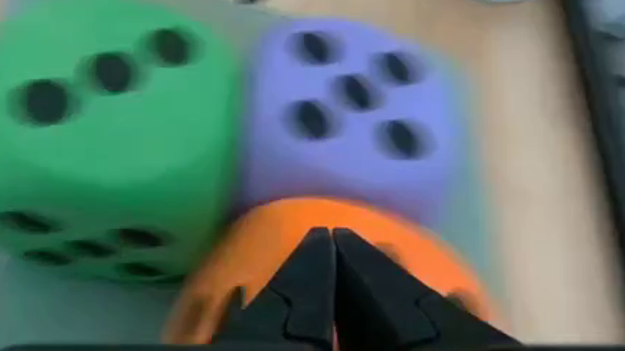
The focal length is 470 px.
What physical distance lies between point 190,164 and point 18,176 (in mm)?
46

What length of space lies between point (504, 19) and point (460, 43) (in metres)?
0.060

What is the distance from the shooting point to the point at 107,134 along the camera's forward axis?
0.127 meters

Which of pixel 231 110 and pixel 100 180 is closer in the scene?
pixel 100 180

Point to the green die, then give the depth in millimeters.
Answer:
(95,128), 127 millimeters

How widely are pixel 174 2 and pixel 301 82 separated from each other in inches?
6.11

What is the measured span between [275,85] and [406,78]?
5.2 centimetres

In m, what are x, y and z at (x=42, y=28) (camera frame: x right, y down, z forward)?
(-0.083, -0.045, 0.137)

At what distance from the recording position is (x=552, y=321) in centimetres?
24.1

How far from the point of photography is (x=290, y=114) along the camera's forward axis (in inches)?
5.92

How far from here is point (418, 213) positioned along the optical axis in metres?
0.156

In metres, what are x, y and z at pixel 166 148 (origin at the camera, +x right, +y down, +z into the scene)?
(-0.042, -0.008, 0.131)

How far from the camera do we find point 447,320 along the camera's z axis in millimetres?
65

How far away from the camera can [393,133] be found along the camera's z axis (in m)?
0.161

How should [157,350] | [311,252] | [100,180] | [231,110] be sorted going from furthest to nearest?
[231,110] → [100,180] → [311,252] → [157,350]

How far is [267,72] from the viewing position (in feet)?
0.516

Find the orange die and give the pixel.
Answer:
[278, 232]

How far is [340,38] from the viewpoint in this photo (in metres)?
0.174

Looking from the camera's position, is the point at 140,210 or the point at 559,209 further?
the point at 559,209
